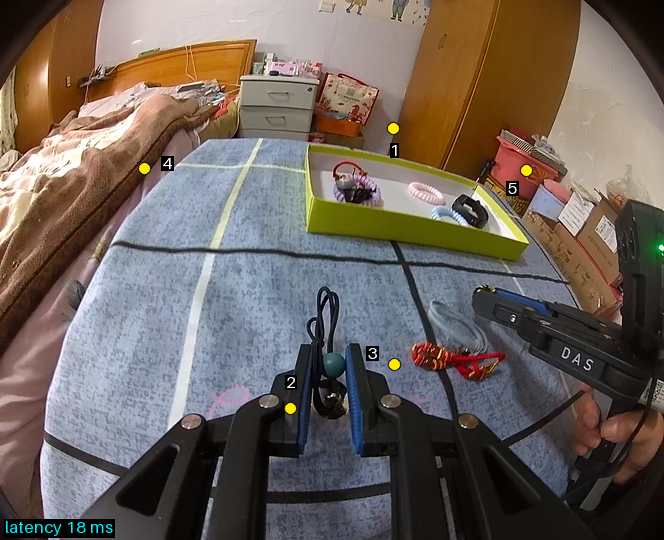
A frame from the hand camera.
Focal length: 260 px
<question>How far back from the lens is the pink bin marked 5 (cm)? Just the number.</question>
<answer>75.7</answer>
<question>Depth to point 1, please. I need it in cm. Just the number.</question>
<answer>154.3</answer>
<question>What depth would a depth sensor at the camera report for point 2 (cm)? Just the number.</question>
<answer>7.6</answer>
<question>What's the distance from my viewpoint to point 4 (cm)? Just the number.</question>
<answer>43.2</answer>
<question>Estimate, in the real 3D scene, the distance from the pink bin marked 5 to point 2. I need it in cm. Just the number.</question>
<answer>122.2</answer>
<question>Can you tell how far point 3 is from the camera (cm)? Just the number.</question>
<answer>14.7</answer>
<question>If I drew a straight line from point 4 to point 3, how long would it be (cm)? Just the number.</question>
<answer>63.3</answer>
